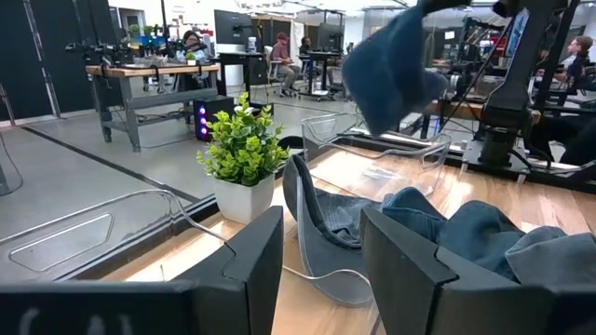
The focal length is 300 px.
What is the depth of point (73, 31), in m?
3.745
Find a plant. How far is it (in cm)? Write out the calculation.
Location: (245, 152)
Edges: (206, 171), (272, 123)
Size in the image = sqrt((272 - 206)^2 + (171 - 123)^2) = 82 px
Actual size: about 11.6 cm
Distance = focal length * actual size / size in the image = 300 * 11.6 / 82 = 42.4 cm
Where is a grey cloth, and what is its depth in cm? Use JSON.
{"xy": [551, 257], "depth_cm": 23.3}
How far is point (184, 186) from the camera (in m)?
2.492
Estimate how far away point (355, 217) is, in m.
0.462
